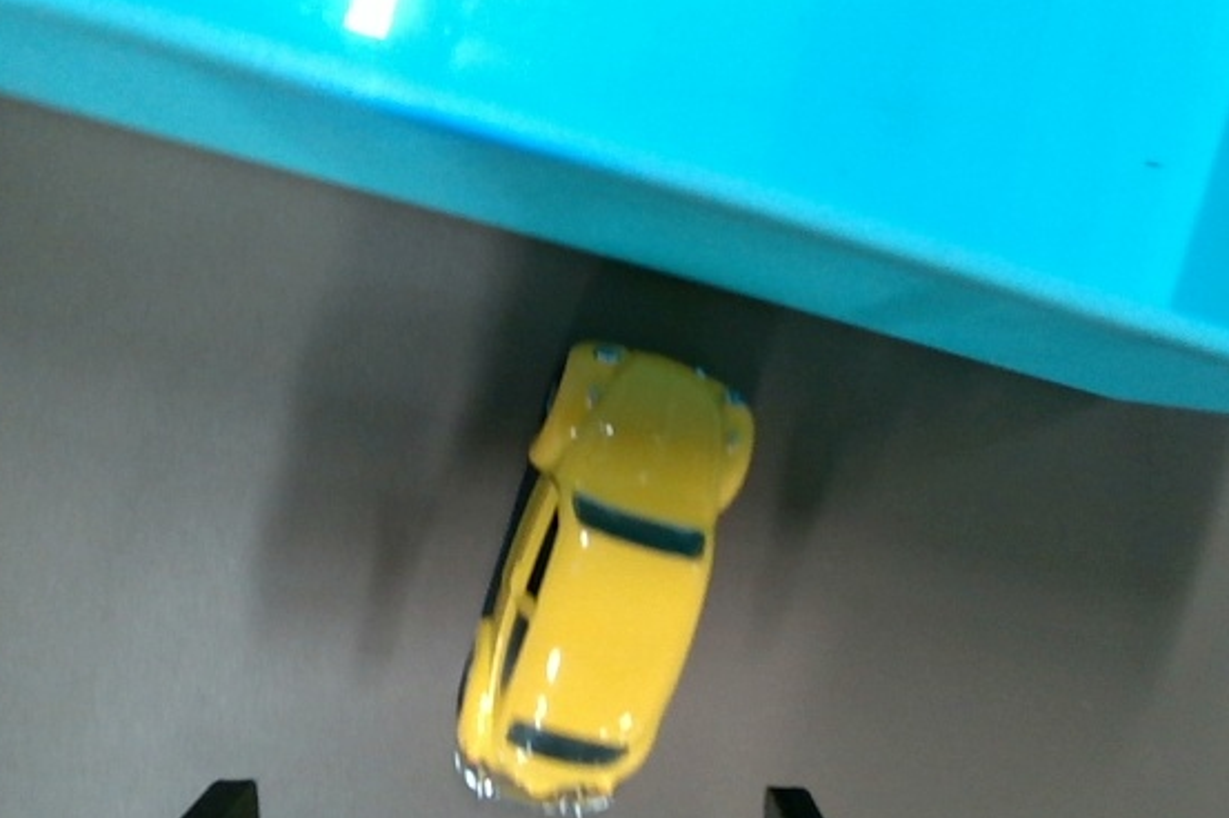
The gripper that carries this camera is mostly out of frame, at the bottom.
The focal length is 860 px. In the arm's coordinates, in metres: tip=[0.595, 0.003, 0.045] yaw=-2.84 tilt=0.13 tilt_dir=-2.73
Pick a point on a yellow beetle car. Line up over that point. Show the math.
Yellow beetle car: at (643, 450)
Going straight down, the gripper lands at: (511, 756)
Gap right in the image ≈ 0.030 m
Gap up in the image ≈ 0.066 m
Image right, in the arm's axes = (cos(yaw), sin(yaw)) = (cos(-2.84), sin(-2.84)) = (-0.955, -0.297)
Image up, in the arm's axes = (-sin(yaw), cos(yaw)) = (0.297, -0.955)
Move = gap right × image right + gap up × image up = 0.030 × (-0.955, -0.297) + 0.066 × (0.297, -0.955) = (-0.009, -0.072) m
Goal = tip + move = (0.595, 0.003) + (-0.009, -0.072) = (0.586, -0.069) m
Length of the move = √((-0.009)² + (-0.072)²) = 0.073 m
Lined up already (within 0.02 m)? 0.073 ≥ 0.02, so no
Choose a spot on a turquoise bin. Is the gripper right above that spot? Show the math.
Turquoise bin: at (998, 161)
Going straight down, the gripper lands at: (511, 756)
Gap right in the image ≈ 0.132 m
Gap up in the image ≈ 0.139 m
Image right, in the arm's axes = (cos(yaw), sin(yaw)) = (cos(-2.84), sin(-2.84)) = (-0.955, -0.297)
Image up, in the arm's axes = (-sin(yaw), cos(yaw)) = (0.297, -0.955)
Move = gap right × image right + gap up × image up = 0.132 × (-0.955, -0.297) + 0.139 × (0.297, -0.955) = (-0.085, -0.172) m
Goal = tip + move = (0.595, 0.003) + (-0.085, -0.172) = (0.510, -0.169) m
Length of the move = √((-0.085)² + (-0.172)²) = 0.192 m
Lined up (within 0.02 m)? 0.192 ≥ 0.02, so no
